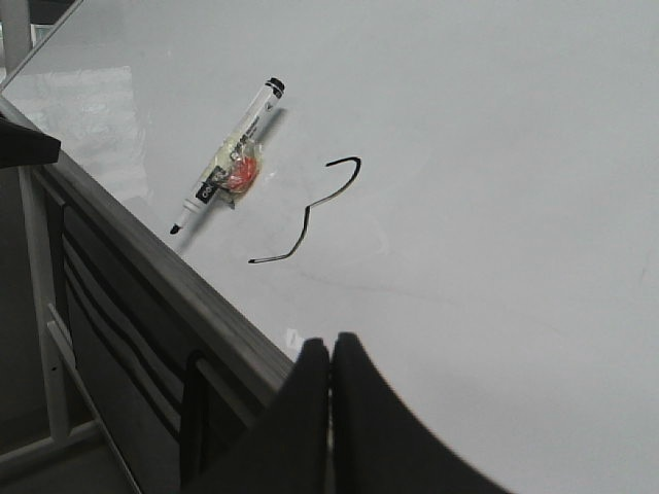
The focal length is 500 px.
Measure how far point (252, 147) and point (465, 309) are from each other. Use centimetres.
20.9
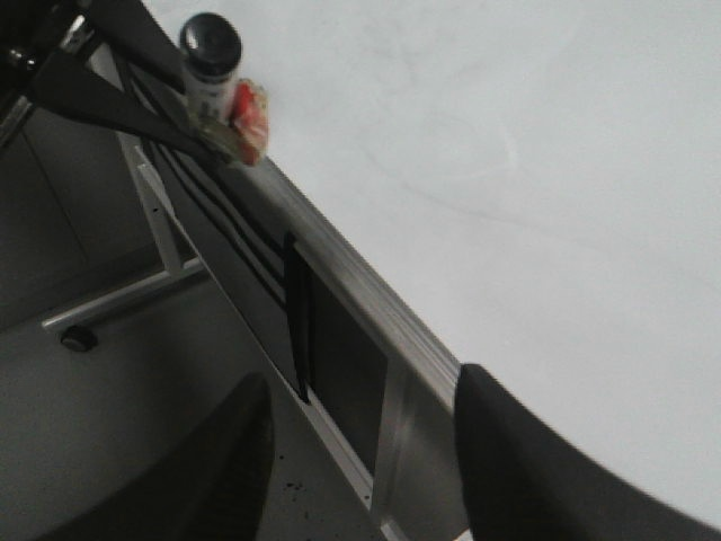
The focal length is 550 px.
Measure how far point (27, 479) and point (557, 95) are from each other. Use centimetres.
124.3
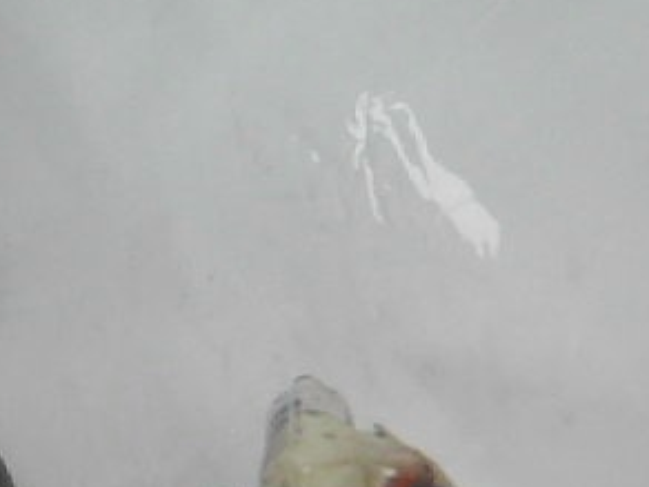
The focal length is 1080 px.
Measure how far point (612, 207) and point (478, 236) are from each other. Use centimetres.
3.0
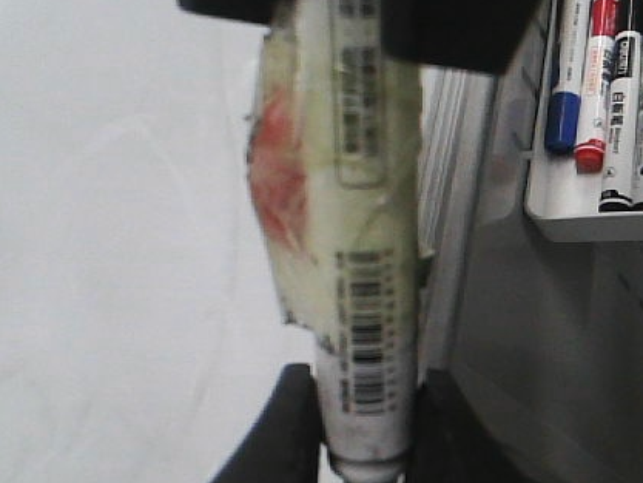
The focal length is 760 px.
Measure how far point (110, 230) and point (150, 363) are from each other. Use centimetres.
3.6
